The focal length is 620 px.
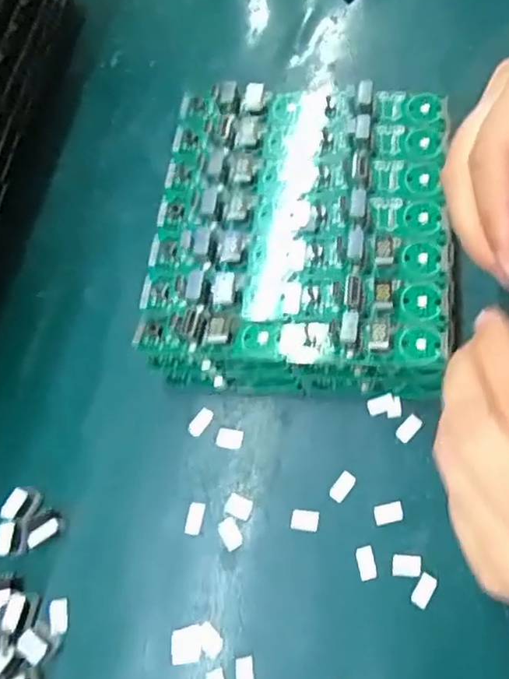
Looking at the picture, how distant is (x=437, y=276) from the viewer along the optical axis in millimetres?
266

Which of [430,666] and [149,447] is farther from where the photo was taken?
[149,447]

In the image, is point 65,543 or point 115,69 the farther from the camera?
point 115,69

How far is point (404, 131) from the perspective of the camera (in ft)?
0.98

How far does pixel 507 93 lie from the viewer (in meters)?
0.19

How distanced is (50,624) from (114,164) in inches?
9.13

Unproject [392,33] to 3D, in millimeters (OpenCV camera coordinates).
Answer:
(87, -189, 366)

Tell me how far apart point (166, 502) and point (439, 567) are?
12.2 cm

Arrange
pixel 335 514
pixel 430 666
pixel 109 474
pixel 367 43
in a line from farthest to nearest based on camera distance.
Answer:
pixel 367 43
pixel 109 474
pixel 335 514
pixel 430 666

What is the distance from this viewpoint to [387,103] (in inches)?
12.02

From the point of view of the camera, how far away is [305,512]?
0.888 ft

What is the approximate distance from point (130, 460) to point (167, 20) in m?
0.27

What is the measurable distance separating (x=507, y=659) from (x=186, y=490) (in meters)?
0.15

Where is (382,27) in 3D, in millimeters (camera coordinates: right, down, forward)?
(81, -192, 367)

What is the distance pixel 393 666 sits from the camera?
9.43 inches

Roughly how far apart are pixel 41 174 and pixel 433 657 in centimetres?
31.5

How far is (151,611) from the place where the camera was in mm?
271

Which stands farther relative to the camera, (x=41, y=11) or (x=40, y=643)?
(x=41, y=11)

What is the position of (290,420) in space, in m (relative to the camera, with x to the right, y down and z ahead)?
(0.019, 0.037, 0.286)

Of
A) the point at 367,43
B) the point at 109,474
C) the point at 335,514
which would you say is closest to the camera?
the point at 335,514

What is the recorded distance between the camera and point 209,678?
0.26 m

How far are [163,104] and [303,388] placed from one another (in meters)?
0.19

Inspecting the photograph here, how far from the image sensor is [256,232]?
294 mm
